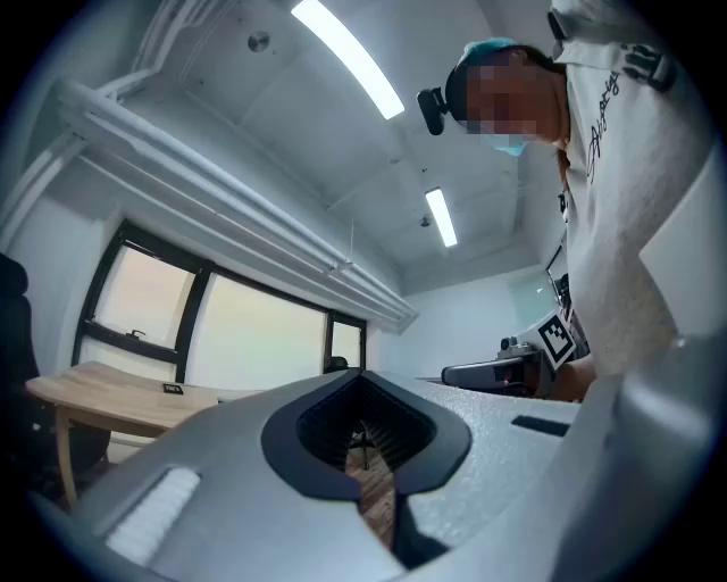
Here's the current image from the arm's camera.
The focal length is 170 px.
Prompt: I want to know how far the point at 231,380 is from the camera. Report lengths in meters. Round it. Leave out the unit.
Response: 1.28

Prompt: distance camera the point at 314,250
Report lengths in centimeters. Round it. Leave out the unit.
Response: 165

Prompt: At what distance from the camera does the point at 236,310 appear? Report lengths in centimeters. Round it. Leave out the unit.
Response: 151

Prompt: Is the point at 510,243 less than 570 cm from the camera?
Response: yes

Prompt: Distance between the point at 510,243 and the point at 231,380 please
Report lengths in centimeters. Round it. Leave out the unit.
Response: 489

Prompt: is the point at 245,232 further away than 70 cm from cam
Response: yes

